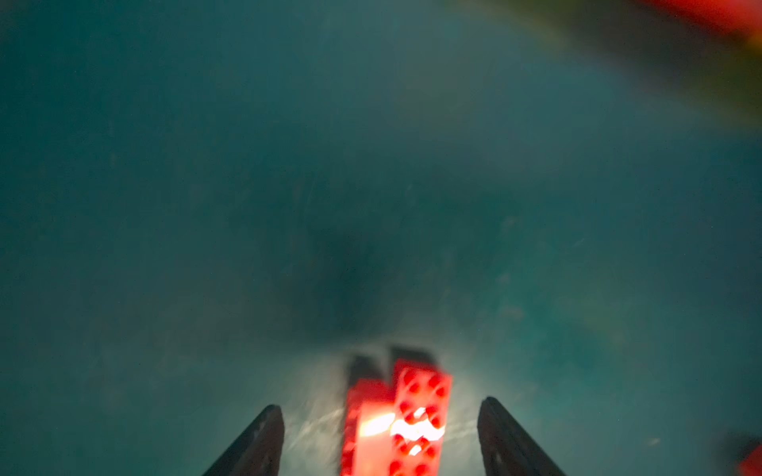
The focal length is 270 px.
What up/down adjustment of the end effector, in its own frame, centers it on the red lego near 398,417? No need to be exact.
Down by 6 cm.
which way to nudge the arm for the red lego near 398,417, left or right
Right.
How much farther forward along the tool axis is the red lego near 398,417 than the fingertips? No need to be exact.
4 cm.
